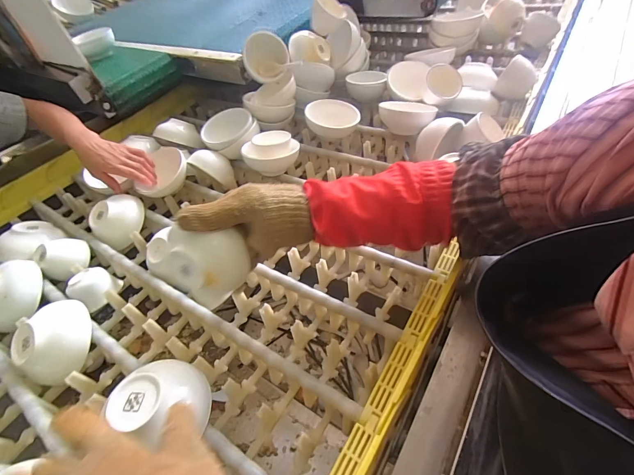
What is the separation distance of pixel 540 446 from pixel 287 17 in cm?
94.2

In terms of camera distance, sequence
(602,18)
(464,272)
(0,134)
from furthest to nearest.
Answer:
1. (602,18)
2. (0,134)
3. (464,272)

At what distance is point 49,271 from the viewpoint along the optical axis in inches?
22.02

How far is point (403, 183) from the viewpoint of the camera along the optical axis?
1.215ft

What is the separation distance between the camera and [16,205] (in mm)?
720

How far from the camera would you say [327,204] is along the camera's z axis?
36.8 cm

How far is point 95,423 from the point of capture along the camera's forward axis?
26.2cm

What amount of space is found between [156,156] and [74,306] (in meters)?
0.354

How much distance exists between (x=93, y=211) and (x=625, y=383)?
2.434 ft

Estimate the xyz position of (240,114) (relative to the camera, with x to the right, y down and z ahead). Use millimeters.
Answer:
(-169, -271, 711)

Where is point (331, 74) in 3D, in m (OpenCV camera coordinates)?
(0.033, -0.382, 0.752)

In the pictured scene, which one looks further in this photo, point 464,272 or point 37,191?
point 37,191

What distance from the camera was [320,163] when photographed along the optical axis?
72.8cm

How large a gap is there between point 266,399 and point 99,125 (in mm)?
796

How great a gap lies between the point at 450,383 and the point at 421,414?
4.4 cm

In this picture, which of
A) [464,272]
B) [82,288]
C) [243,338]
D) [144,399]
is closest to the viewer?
[144,399]

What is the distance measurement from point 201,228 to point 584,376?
13.61 inches

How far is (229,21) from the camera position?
2.876 ft

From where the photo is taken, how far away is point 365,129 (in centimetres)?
70.4

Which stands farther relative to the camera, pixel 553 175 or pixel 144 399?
pixel 144 399

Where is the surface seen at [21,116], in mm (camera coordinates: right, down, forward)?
(-596, -244, 651)

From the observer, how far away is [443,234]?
0.387 m

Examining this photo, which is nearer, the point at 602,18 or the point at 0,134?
the point at 0,134
